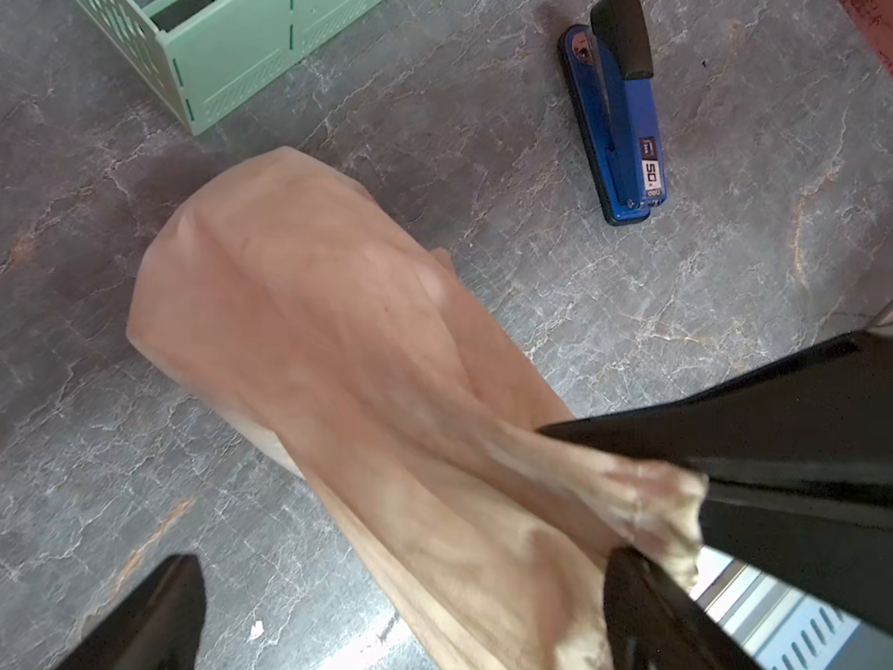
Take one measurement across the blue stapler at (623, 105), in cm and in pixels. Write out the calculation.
Actual size ≈ 5.6 cm
Edges: (577, 114), (655, 100)
Size in pixels = √((655 − 577)² + (114 − 100)²) = 79 px
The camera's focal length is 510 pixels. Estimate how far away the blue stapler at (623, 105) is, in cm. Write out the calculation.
Depth = focal length × actual size / size in pixels = 510 × 5.6 / 79 = 36.2 cm
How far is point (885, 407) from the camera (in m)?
0.074
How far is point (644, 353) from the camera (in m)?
0.374
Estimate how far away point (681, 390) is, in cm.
37.5
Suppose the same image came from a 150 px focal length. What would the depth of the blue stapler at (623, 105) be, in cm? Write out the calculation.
Depth = focal length × actual size / size in pixels = 150 × 5.6 / 79 = 10.6 cm
